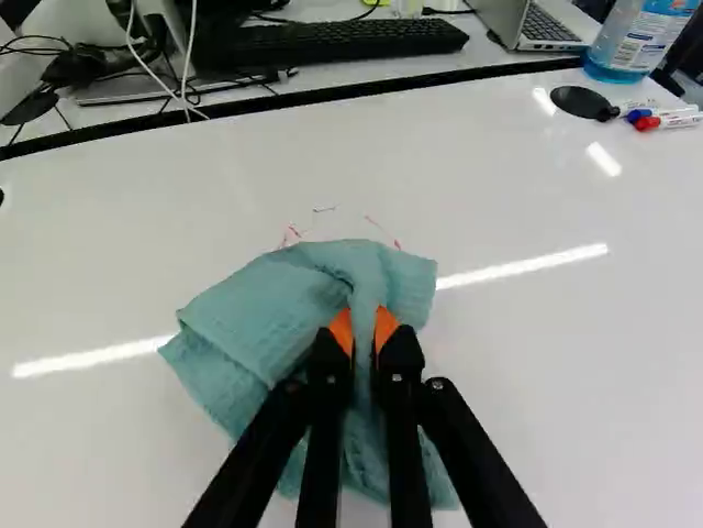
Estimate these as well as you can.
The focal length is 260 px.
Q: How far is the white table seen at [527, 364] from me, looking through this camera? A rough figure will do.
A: 202 mm.
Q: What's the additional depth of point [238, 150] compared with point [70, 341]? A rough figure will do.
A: 122 mm.
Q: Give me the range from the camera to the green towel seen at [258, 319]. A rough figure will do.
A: 171 mm.
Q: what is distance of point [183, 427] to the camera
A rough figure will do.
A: 180 mm.
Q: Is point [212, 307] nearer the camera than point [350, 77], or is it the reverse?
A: Point [212, 307].
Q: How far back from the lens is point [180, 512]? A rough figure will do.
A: 157 mm.
